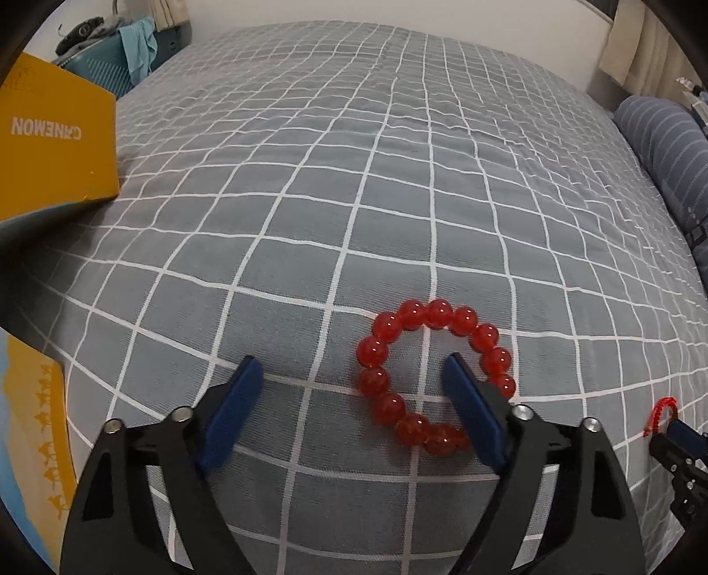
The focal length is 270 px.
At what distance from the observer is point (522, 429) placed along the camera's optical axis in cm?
6.1

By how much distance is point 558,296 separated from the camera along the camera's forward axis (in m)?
0.138

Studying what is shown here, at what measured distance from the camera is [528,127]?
299 millimetres

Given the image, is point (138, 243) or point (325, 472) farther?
point (138, 243)

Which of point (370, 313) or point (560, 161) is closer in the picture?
point (370, 313)

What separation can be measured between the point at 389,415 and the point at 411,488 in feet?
0.111

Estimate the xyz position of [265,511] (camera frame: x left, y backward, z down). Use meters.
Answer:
(0.034, -0.077, 0.087)

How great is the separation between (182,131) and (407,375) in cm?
35.3

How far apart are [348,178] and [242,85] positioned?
13.78 inches

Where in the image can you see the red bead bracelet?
(390,327)

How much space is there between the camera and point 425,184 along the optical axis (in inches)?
7.32

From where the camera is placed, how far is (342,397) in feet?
0.347

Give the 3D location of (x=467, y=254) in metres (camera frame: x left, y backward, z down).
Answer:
(-0.068, -0.151, -0.022)

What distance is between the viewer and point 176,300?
0.122 m

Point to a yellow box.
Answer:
[48,146]

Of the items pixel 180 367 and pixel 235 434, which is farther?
pixel 180 367

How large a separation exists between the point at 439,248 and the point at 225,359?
0.127 metres

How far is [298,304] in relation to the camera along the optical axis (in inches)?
4.99

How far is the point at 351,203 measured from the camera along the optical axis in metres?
0.167
